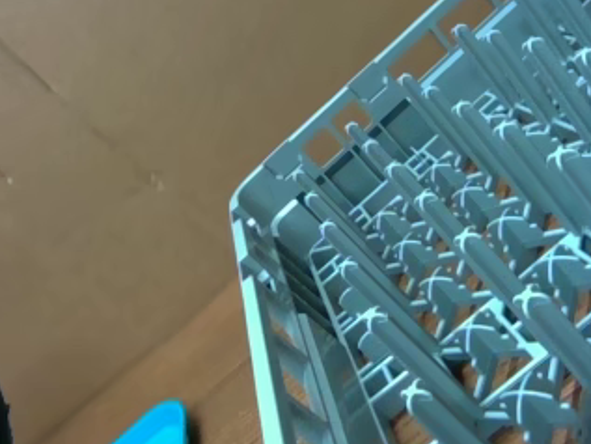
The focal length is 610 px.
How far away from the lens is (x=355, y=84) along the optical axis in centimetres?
48.8

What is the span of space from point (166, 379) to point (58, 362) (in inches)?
6.42

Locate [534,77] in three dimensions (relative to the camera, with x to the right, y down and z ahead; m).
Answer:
(0.164, -0.099, 0.411)

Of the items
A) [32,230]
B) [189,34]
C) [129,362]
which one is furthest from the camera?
[129,362]

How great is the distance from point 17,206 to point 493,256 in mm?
504

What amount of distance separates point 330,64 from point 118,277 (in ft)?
1.037

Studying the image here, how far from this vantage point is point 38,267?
638 millimetres

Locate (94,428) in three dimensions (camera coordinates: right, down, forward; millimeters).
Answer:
(-212, 217, 647)

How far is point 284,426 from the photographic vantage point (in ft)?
0.819

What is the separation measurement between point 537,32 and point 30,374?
2.045 feet

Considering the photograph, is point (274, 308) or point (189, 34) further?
point (189, 34)

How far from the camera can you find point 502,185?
1.392ft

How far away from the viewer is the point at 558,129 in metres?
0.408

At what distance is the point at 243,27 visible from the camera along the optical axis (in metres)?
0.559

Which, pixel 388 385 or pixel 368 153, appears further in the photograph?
pixel 368 153

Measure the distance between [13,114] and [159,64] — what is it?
148 millimetres

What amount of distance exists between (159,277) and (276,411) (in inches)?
16.77

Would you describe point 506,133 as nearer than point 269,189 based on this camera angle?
Yes

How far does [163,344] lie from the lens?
67.0 cm

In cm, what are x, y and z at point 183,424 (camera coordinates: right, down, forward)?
(-8.9, 16.0, 48.8)

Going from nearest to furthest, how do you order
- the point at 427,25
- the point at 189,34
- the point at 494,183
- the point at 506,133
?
the point at 506,133
the point at 494,183
the point at 427,25
the point at 189,34

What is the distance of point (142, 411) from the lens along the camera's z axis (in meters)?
0.591

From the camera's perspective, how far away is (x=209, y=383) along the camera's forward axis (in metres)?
0.534
